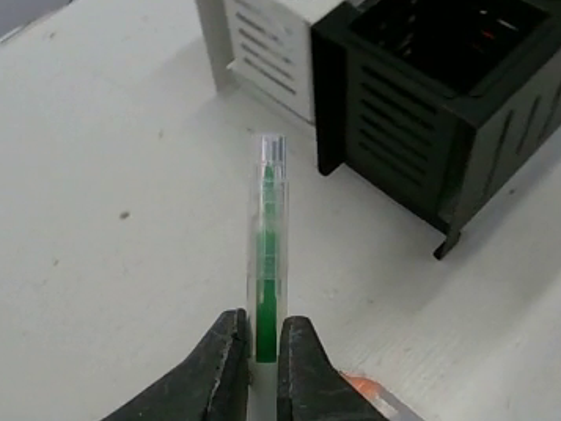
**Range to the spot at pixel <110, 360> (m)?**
0.377 m

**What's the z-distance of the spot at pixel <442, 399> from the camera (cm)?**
34.6 cm

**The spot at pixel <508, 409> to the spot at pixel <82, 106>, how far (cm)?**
37.8 cm

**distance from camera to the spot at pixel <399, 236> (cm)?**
40.7 cm

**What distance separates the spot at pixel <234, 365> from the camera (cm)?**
10.8 cm

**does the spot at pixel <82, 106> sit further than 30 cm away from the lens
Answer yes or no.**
Yes

